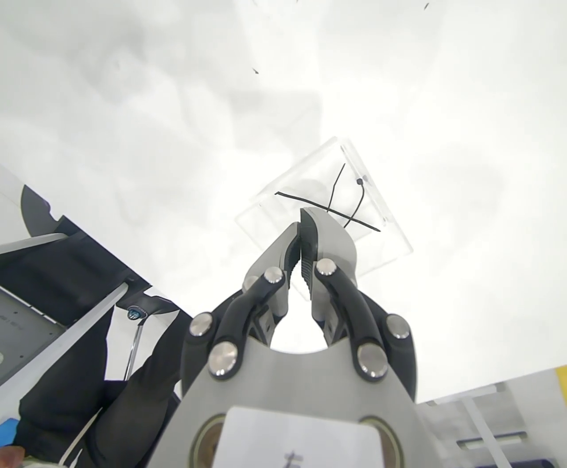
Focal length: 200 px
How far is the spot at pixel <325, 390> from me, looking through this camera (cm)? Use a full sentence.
The spot at pixel <325, 390> appears at a camera distance of 5.2 centimetres.
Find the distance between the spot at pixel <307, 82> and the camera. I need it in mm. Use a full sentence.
The spot at pixel <307, 82> lies at roughly 136 millimetres from the camera.
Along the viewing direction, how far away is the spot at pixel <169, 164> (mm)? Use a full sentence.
The distance between the lens and the spot at pixel <169, 164> is 167 millimetres.
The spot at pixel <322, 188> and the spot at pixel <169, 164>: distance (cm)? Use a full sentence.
Between the spot at pixel <322, 188> and the spot at pixel <169, 164>, the distance is 13.1 centimetres.
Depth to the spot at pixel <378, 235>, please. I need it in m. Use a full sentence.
From the lens, the spot at pixel <378, 235> is about 0.181 metres away.
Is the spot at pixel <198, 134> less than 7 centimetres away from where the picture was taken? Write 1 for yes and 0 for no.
0
